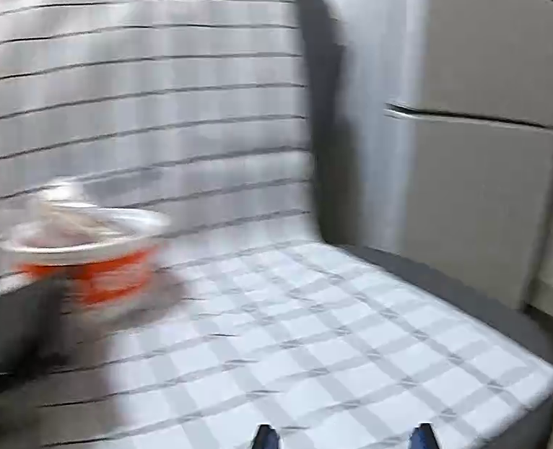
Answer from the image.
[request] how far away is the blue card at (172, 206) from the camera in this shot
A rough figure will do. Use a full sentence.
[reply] This image doesn't seem to have a blue card in it.
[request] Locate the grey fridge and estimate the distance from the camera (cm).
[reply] (497, 74), 63 cm
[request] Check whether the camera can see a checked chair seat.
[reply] Yep
